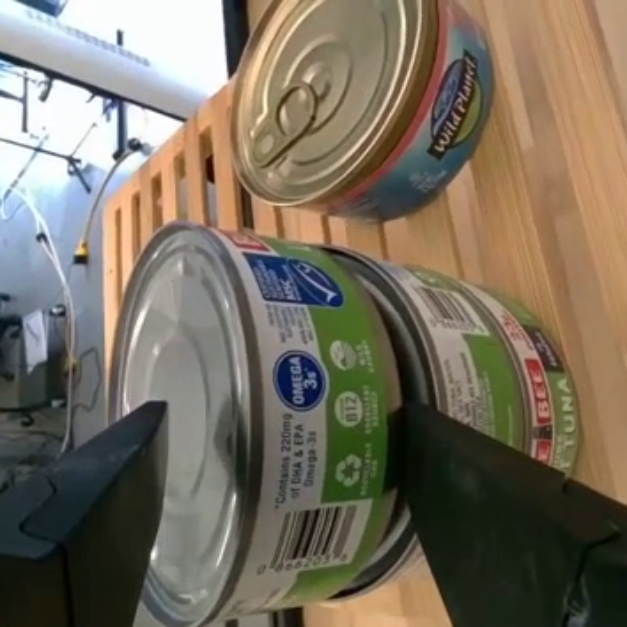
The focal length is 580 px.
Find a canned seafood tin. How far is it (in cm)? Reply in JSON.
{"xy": [363, 78], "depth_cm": 17.1}
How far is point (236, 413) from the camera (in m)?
0.10
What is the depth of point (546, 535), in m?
0.06
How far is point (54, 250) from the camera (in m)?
3.53
